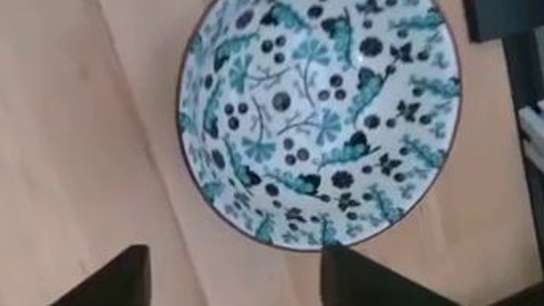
Between the spot at pixel (414, 189) and the spot at pixel (516, 254), the one closer to the camera is the spot at pixel (414, 189).
The actual distance between the spot at pixel (414, 189) and the spot at pixel (254, 8) is close to 10.3 cm.
As the crow flies, the spot at pixel (24, 118) to the spot at pixel (516, 254) is 28.3 cm.
The distance from the camera to the spot at pixel (59, 294) is 23.3 cm.
